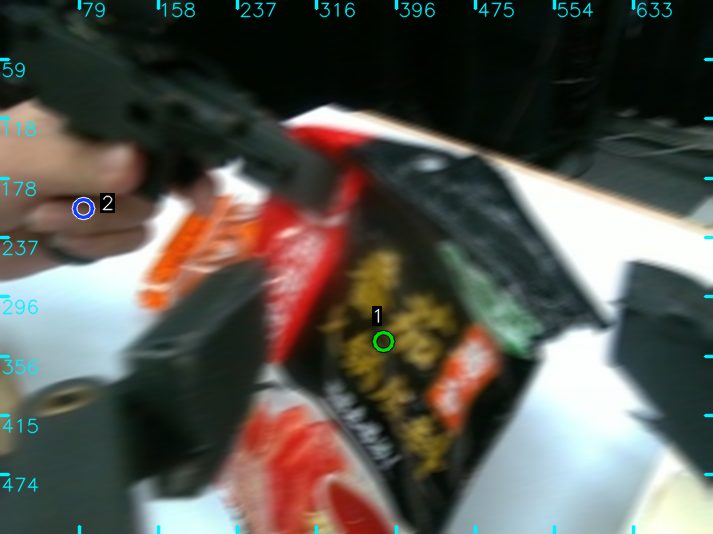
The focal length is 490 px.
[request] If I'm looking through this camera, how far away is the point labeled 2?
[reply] 0.220 meters
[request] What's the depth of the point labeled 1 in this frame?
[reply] 0.161 meters
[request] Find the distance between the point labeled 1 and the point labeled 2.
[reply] 0.150 meters
